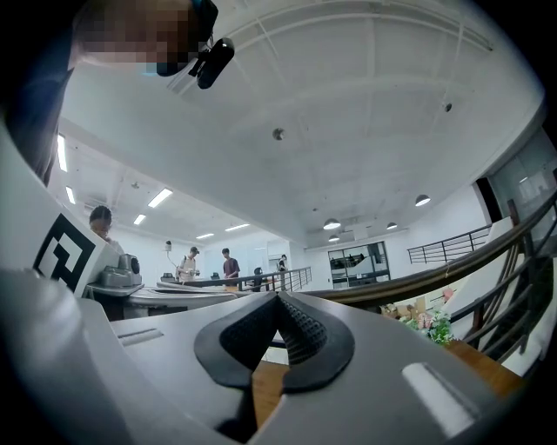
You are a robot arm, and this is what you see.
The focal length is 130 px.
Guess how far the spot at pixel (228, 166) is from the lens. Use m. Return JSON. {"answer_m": 2.172}
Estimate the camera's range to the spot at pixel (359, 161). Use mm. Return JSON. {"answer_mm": 2936}
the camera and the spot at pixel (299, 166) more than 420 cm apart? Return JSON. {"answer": false}
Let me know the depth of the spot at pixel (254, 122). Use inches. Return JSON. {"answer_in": 77.6}
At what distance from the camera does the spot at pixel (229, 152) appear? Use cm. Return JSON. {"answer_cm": 218.6}
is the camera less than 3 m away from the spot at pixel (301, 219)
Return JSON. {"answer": false}
